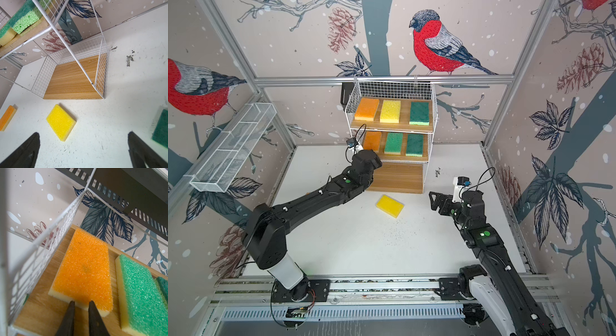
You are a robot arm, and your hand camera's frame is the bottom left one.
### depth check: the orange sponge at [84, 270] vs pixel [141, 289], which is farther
pixel [141, 289]

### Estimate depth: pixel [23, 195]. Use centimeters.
36 centimetres

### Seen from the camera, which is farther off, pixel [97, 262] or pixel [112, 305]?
pixel [97, 262]

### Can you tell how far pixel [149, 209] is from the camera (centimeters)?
21 centimetres

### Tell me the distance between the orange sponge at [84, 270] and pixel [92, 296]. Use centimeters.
3 centimetres

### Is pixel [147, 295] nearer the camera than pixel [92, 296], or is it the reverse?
pixel [92, 296]

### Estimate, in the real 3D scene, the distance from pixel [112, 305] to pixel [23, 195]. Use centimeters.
45 centimetres

